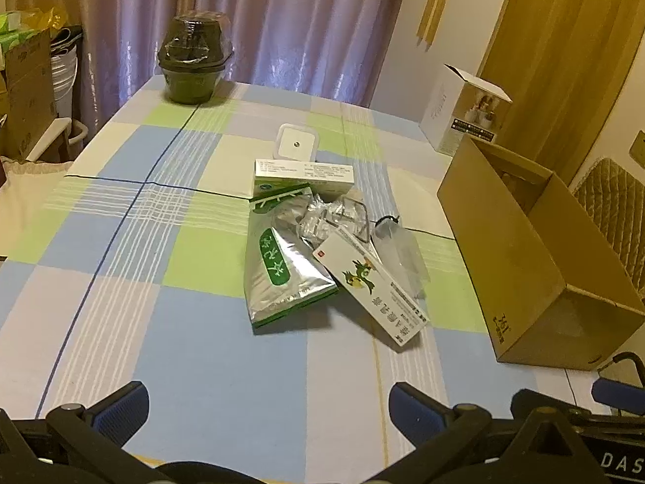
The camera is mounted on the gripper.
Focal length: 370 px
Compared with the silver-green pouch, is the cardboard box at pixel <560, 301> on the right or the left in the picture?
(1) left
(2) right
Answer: (2) right
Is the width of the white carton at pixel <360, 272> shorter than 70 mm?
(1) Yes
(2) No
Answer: (1) Yes
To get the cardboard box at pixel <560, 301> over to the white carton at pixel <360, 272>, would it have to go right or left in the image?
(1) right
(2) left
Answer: (2) left
